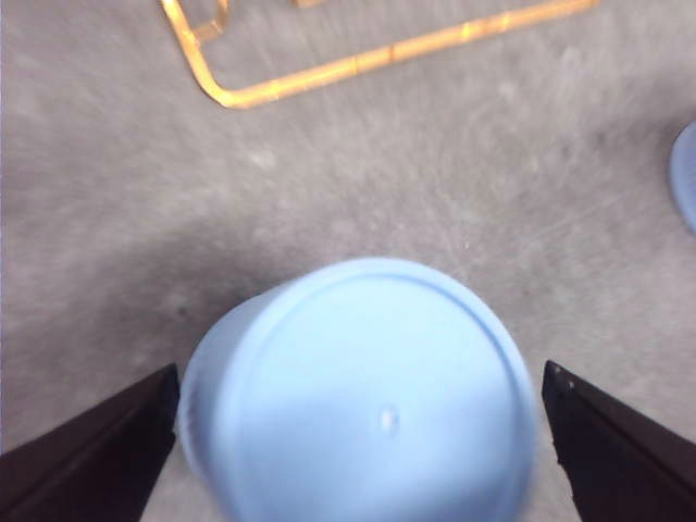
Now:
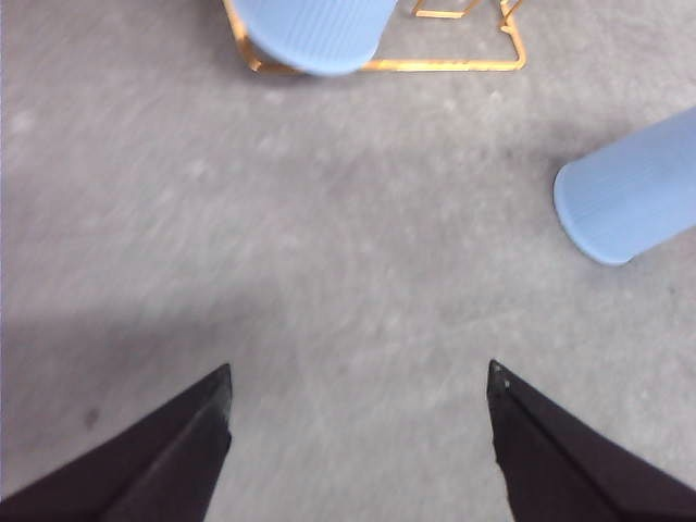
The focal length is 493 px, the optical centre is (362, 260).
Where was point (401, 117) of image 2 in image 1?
[443, 132]
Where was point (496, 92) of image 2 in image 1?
[570, 50]
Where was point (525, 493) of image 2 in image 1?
on the gripper
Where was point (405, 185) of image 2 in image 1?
[462, 234]
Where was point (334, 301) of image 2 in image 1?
hidden
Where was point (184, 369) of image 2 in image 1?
out of view
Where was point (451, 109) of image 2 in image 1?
[511, 95]
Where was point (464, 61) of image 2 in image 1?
[518, 13]
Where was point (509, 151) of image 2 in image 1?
[601, 136]
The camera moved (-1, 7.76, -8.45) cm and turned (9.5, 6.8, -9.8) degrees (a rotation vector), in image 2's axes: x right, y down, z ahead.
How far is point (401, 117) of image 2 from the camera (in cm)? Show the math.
In image 1: (443, 132)
Lens distortion: small
Without the rotation = (443, 132) rotated by (-9.5, -6.8, 9.8) degrees = (395, 227)
Shift in y = 227 - 117 = 110 px
Pixels from centre = 227 - 260 = -33 px
Depth = (focal length * move down - pixels from centre * move ahead) / shift = (493 * 7.76 - (-33) * (-8.45)) / 110 = (3825.68 - 278.85) / 110 = 3546.83 / 110 = 32.2 cm
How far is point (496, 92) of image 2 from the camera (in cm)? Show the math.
In image 1: (570, 50)
Lens distortion: small
Without the rotation = (570, 50) rotated by (-9.5, -6.8, 9.8) degrees = (519, 177)
Shift in y = 177 - 92 = 85 px
Pixels from centre = 177 - 260 = -83 px
Depth = (focal length * move down - pixels from centre * move ahead) / shift = (493 * 7.76 - (-83) * (-8.45)) / 85 = (3825.68 - 701.35) / 85 = 3124.33 / 85 = 36.8 cm
